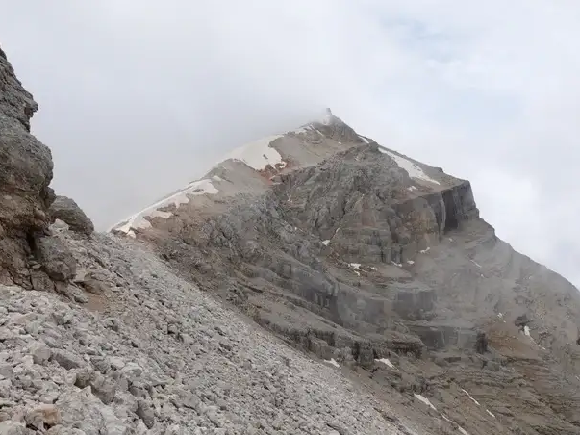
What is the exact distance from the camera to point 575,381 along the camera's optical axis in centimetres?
6495

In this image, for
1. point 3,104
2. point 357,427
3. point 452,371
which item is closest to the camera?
point 3,104

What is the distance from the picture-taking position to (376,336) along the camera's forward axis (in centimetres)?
5301

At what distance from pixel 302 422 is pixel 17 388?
12.8 meters

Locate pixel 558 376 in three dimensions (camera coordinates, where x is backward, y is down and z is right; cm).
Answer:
(-6338, 1757, 2958)

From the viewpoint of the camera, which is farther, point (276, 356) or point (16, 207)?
point (276, 356)

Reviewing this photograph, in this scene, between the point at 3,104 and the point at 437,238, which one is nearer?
the point at 3,104

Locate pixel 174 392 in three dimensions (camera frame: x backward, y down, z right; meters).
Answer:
(-14.49, 4.52, -2.99)

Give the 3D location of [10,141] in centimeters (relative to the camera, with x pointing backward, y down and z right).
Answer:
(-1715, -234, -868)

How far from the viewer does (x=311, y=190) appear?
2705 inches

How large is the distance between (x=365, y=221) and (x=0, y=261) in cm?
5679

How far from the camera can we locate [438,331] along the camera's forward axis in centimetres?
6002

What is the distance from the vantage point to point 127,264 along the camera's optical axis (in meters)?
26.5

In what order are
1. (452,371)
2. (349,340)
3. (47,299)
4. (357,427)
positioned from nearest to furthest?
(47,299), (357,427), (349,340), (452,371)

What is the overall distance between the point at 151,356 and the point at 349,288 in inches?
1625

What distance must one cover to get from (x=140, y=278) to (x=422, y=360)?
1486 inches

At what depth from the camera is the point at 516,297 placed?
3036 inches

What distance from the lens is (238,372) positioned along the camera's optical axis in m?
21.5

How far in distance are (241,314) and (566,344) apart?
168ft

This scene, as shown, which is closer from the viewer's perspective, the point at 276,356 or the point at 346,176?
the point at 276,356

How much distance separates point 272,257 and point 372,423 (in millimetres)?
23126

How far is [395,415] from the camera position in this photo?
37737 mm

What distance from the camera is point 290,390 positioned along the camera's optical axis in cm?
2361
